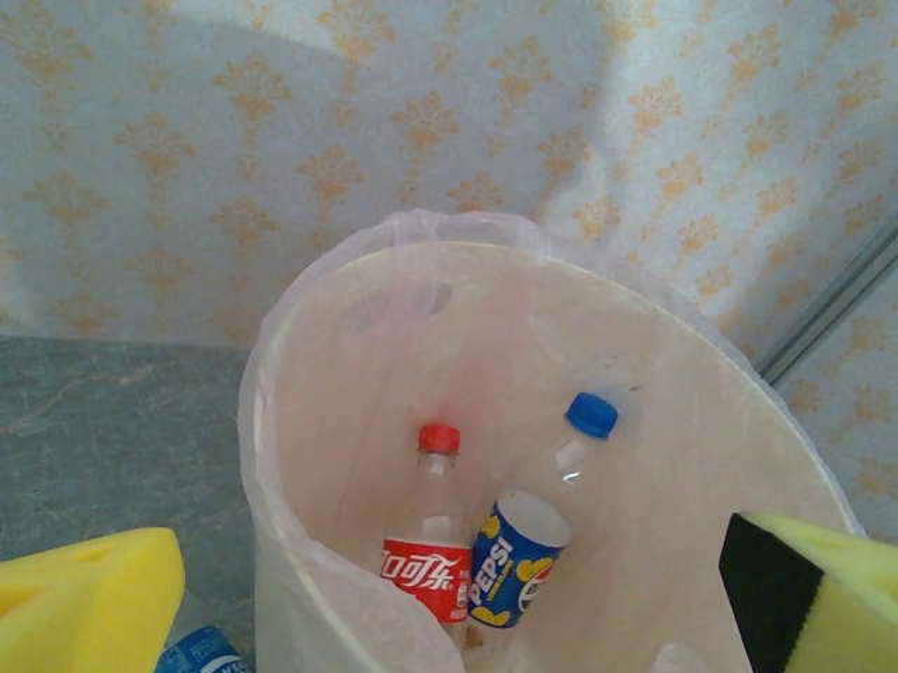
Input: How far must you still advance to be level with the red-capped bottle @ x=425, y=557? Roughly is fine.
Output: Still 19 cm.
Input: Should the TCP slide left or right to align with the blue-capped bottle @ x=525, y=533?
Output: Right, I think.
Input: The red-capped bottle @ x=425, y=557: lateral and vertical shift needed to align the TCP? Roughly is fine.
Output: Move the gripper 1 cm to the left and 21 cm down.
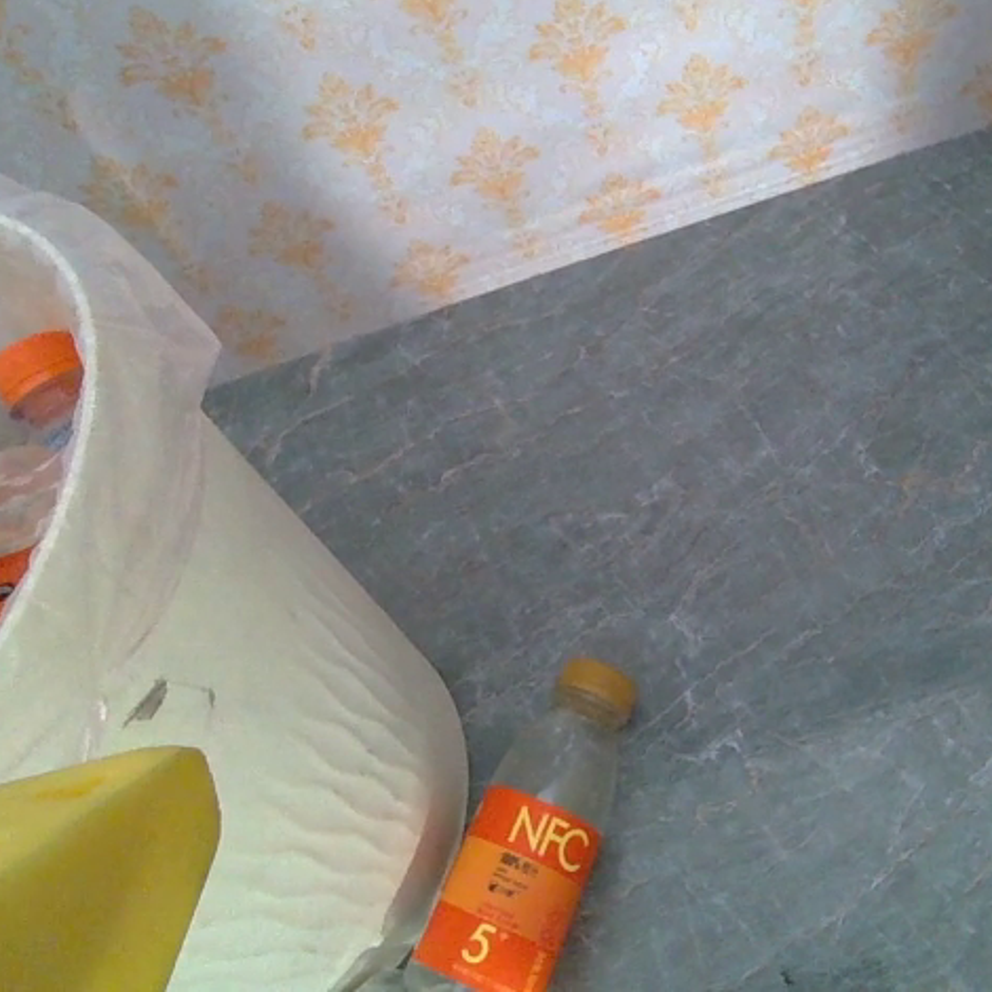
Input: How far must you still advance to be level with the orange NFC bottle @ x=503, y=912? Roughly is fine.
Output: Still 16 cm.
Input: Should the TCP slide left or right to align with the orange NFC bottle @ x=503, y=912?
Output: Left, I think.
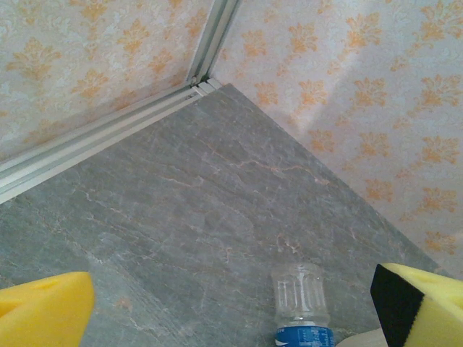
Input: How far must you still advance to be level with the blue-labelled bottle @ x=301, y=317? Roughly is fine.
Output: Still 14 cm.
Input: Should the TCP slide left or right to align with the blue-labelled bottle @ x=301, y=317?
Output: Right, I think.
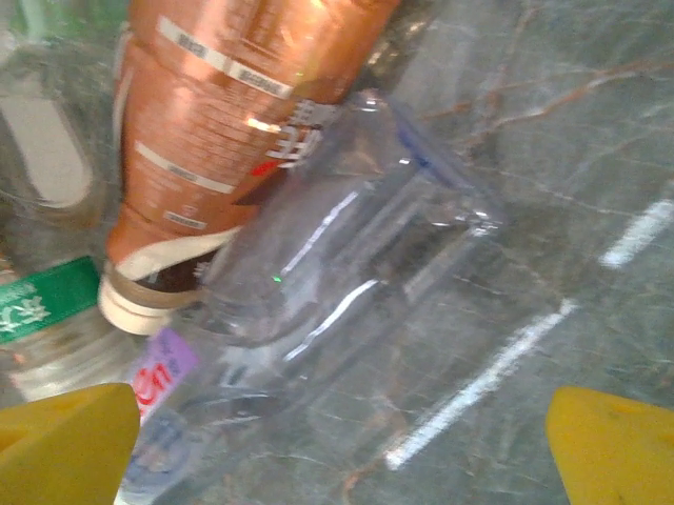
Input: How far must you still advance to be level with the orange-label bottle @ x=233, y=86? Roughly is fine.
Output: Still 3 cm.
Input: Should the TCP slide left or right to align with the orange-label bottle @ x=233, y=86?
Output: Left, I think.
